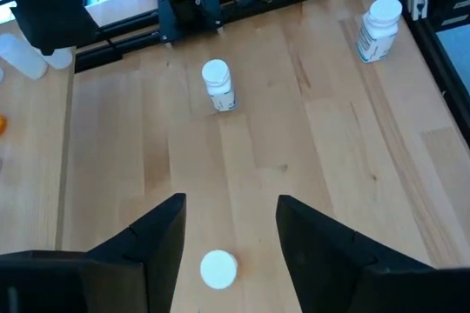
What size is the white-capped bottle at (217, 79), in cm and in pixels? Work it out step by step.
Actual size ≈ 8.6 cm
Edge pixels: (212, 60), (225, 110)
Size in pixels = √((225 − 212)² + (110 − 60)²) = 52 px
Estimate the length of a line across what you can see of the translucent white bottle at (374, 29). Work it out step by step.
Actual size ≈ 4.8 cm
Edge pixels: (361, 26), (395, 34)
Size in pixels = √((395 − 361)² + (34 − 26)²) = 35 px
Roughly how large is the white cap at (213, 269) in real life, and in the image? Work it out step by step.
Actual size ≈ 4.4 cm
Edge pixels: (200, 269), (236, 269)
Size in pixels = 236 − 200 = 36 px
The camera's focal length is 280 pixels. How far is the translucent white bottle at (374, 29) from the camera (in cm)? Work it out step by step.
Depth = focal length × actual size / size in pixels = 280 × 4.8 / 35 = 38.4 cm
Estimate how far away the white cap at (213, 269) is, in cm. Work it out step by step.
Depth = focal length × actual size / size in pixels = 280 × 4.4 / 36 = 34.2 cm
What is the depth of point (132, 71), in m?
0.569
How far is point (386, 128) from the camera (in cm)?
41.0
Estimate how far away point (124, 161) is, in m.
0.503
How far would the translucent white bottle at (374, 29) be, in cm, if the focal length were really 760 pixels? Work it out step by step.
Depth = focal length × actual size / size in pixels = 760 × 4.8 / 35 = 104.2 cm
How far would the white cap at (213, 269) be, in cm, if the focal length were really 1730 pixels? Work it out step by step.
Depth = focal length × actual size / size in pixels = 1730 × 4.4 / 36 = 211.4 cm
